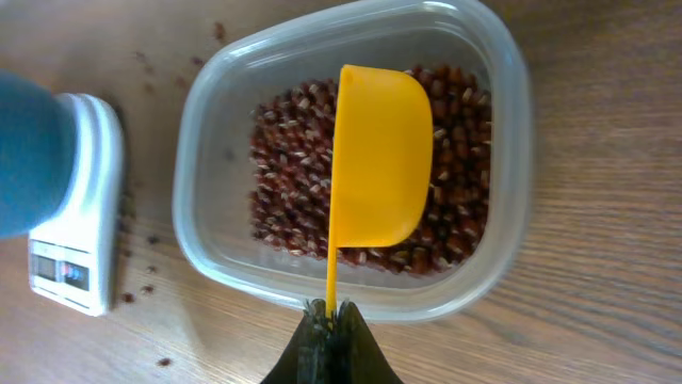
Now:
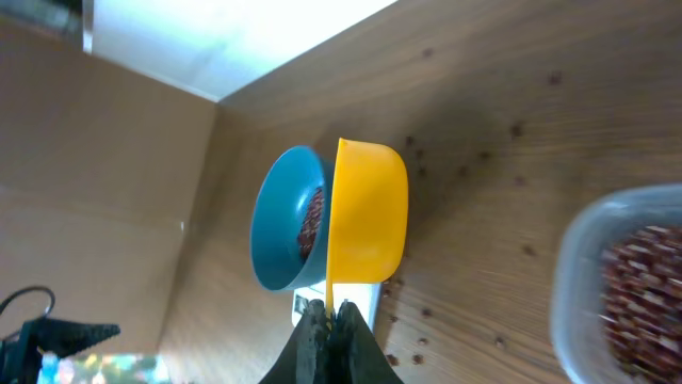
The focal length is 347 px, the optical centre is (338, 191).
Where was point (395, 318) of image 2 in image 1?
[130, 252]
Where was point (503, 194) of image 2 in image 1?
hidden
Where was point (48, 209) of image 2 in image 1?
out of view
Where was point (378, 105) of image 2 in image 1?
[115, 21]
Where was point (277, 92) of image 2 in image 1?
[15, 17]
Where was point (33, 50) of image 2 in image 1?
out of view
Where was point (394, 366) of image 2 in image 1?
[130, 303]
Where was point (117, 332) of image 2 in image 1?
out of view
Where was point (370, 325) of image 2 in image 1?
[106, 268]
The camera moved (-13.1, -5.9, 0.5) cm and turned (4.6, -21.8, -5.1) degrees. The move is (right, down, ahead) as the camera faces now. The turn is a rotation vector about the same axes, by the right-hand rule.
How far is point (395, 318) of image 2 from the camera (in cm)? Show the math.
Same point in image 1: (130, 252)
Lens distortion: small
Corrected for the turn = (130, 252) rotated by (-4.6, 21.8, 5.1) degrees = (275, 260)
Shift in x = 275 - 395 = -120 px
Pixels from centre = 275 - 338 = -63 px
Depth = (focal length · move right - pixels from centre · move ahead) / shift = (347 · (-13.1) - (-63) · 0.5) / (-120) = (-4545.7 - (-31.5)) / (-120) = -4514.2 / (-120) = 37.6 cm
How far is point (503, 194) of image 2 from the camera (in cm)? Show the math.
Same point in image 1: hidden, so can't triangulate
Estimated depth ≈ 30.7 cm
